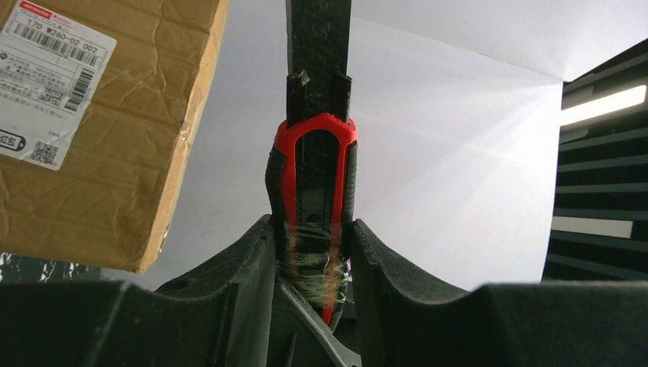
Can you tell if pixel x=31, y=237 is closer to the camera than pixel x=482, y=102? Write 1 for yes and 0 for no.
1
Any idea how far pixel x=34, y=76 is from pixel x=31, y=237? [m]
Approx. 0.133 metres.
What is the depth separation between pixel x=34, y=76 and pixel x=507, y=166, the farther of the two? [m]
Approx. 0.552 metres.
Work out how far pixel x=509, y=188 is from the camera's viewpoint. [m]
Approx. 0.819 metres.
What's the extra depth of pixel x=499, y=207 beyond pixel x=79, y=131? [m]
Approx. 0.534 metres.
dist pixel x=509, y=188 to pixel x=482, y=102? [m]
Approx. 0.225 metres.
